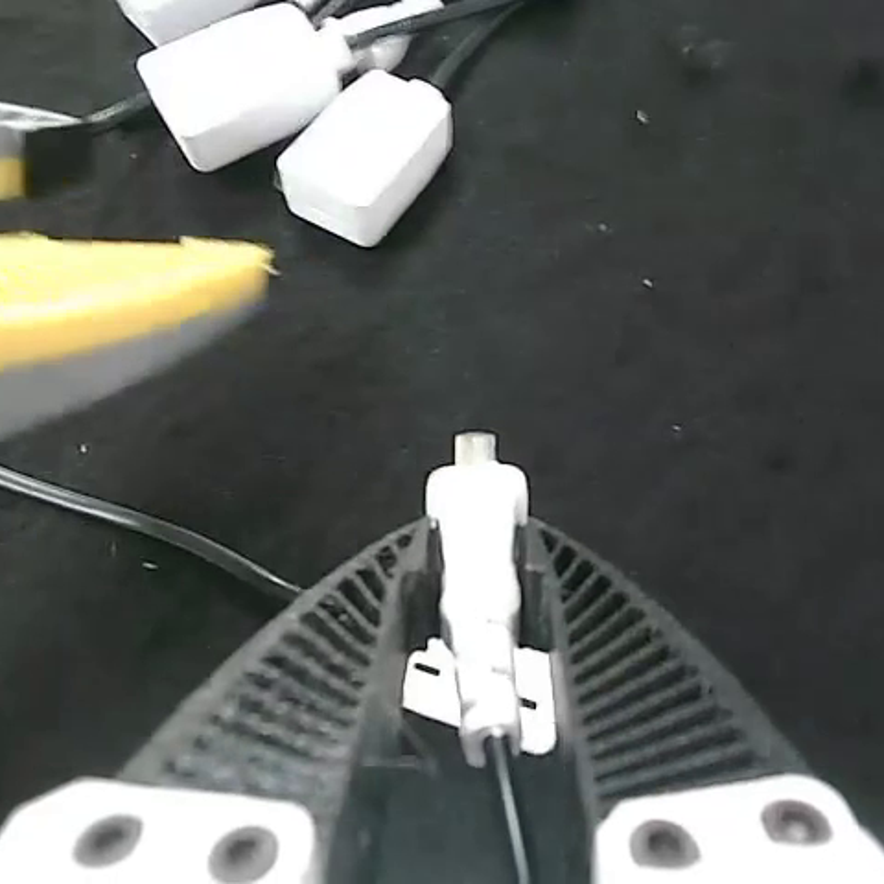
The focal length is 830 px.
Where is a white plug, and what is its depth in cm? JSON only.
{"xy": [479, 496], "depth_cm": 12.9}
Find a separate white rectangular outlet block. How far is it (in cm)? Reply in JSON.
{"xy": [376, 146], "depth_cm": 22.5}
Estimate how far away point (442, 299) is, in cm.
23.2
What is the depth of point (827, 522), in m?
0.207
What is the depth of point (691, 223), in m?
0.243
